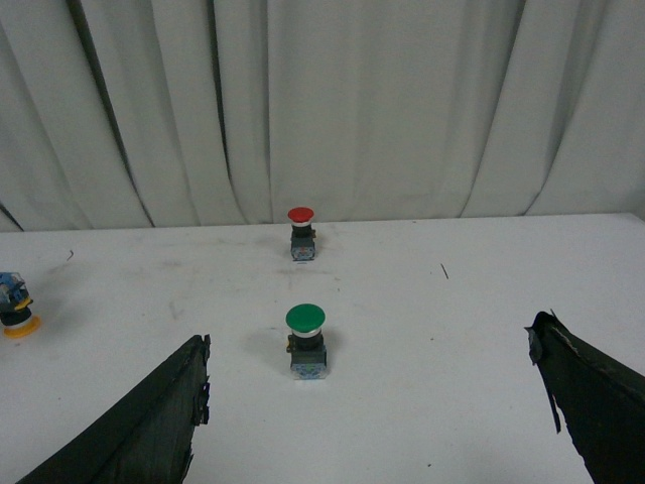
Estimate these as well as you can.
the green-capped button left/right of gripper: left
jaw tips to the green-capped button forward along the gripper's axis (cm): 22.3
